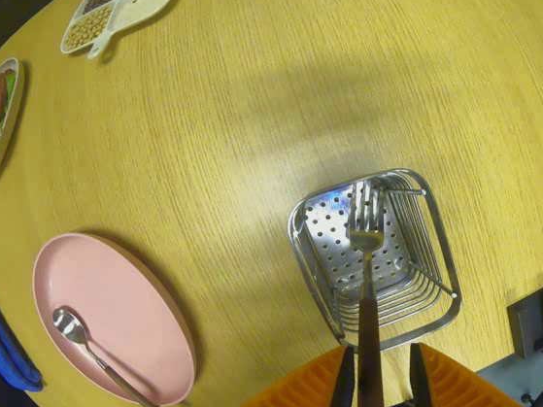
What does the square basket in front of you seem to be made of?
It seems to be made of shiny metal.
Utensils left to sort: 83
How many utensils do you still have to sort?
I still have 83 utensils to sort.
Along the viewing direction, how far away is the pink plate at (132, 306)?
10.8in.
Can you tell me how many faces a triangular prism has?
A triangular prism has five faces.
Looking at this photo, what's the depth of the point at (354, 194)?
9.5in.
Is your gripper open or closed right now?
Closed around a fork's handle.
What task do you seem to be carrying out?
I seem to be moving a fork into or out of a metal wire basket.
